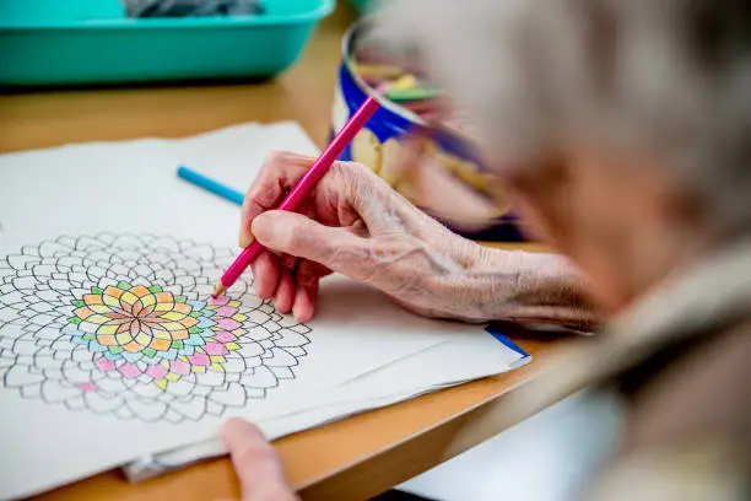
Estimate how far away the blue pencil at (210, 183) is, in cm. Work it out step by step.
Edges: (176, 169), (243, 200)
Actual size across the line of sight ≈ 7.1 cm
Size in pixels = sqrt((243 - 176)^2 + (200 - 169)^2) = 74 px
Focal length ≈ 770 px
Distance = focal length * actual size / size in pixels = 770 * 7.1 / 74 = 73.9 cm
